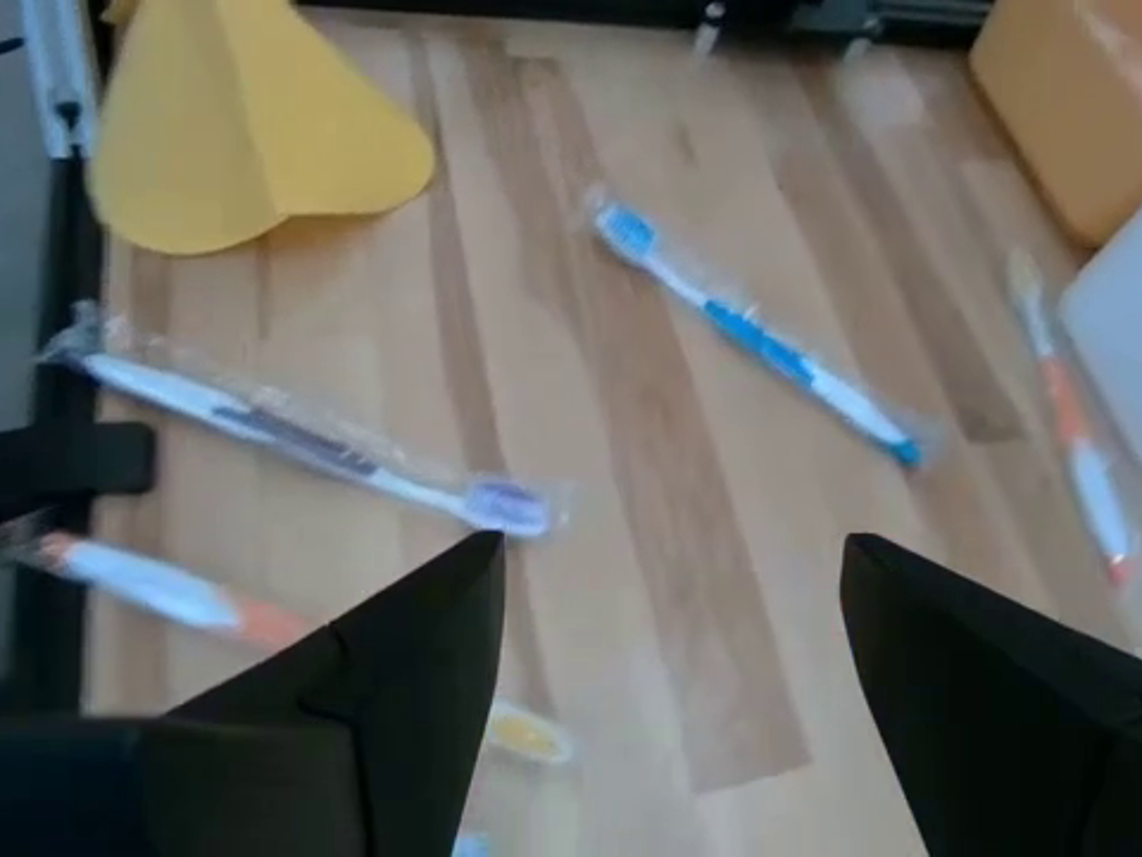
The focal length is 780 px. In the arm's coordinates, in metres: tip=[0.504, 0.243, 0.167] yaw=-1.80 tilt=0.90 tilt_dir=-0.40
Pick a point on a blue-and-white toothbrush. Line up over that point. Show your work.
Blue-and-white toothbrush: at (626, 229)
Spot straight below the gripper: (526, 739)
Offset right in the picture ≈ 0.034 m
Offset up in the picture ≈ 0.220 m
Picture right, in the arm's axes = (cos(yaw), sin(yaw)) = (cos(-1.80), sin(-1.80)) = (-0.227, -0.974)
Picture up, in the arm's axes = (-sin(yaw), cos(yaw)) = (0.974, -0.227)
Move = offset right · picture right + offset up · picture up = 0.034 · (-0.227, -0.974) + 0.220 · (0.974, -0.227) = (0.207, -0.083) m
Target = tip + move = (0.504, 0.243) + (0.207, -0.083) = (0.711, 0.160) m
Length of the move = √(0.207² + (-0.083)²) = 0.223 m
Already lined up (within 0.02 m)? 0.223 ≥ 0.02, so no
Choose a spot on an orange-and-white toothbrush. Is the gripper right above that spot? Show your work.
Orange-and-white toothbrush: at (1086, 455)
Spot straight below the gripper: (526, 739)
Offset right in the picture ≈ 0.266 m
Offset up in the picture ≈ 0.138 m
Picture right, in the arm's axes = (cos(yaw), sin(yaw)) = (cos(-1.80), sin(-1.80)) = (-0.227, -0.974)
Picture up, in the arm's axes = (-sin(yaw), cos(yaw)) = (0.974, -0.227)
Move = offset right · picture right + offset up · picture up = 0.266 · (-0.227, -0.974) + 0.138 · (0.974, -0.227) = (0.074, -0.290) m
Target = tip + move = (0.504, 0.243) + (0.074, -0.290) = (0.578, -0.047) m
Length of the move = √(0.074² + (-0.290)²) = 0.299 m
Lined up (within 0.02 m)? 0.299 ≥ 0.02, so no
